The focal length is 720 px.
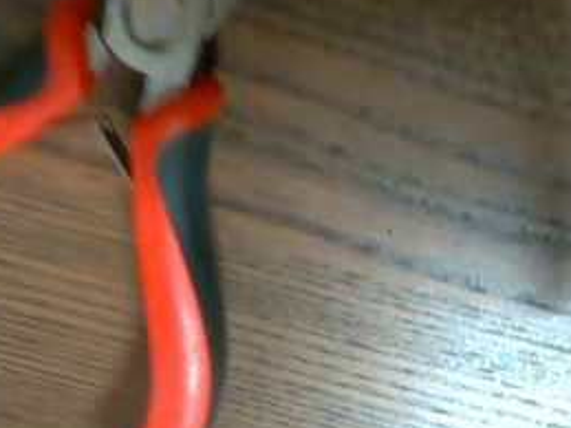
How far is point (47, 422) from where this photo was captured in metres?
0.135

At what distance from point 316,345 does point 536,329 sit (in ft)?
0.118

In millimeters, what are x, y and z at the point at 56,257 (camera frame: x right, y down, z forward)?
(-38, 7, 118)

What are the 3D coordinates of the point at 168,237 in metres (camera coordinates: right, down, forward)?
(-0.016, 0.003, 0.101)

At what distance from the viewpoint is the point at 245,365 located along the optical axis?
125 mm

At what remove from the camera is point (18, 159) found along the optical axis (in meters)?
0.111

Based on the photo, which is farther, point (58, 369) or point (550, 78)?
point (58, 369)

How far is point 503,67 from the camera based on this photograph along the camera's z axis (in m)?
0.098

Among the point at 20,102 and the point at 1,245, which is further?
the point at 1,245

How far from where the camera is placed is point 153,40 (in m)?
0.091

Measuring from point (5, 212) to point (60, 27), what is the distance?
3.8 cm

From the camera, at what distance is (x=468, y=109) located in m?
0.101

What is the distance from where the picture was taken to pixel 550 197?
10.6cm

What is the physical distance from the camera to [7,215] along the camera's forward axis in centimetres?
11.5

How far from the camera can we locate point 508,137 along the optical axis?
0.335ft

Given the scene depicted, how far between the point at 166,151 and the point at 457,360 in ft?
0.199

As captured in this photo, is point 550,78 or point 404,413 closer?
point 550,78

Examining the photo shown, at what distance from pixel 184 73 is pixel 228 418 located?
67 millimetres

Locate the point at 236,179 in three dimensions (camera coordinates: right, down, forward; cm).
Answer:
(-0.7, -0.5, 10.9)

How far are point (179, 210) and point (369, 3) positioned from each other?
38mm

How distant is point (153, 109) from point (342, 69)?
2.7 centimetres
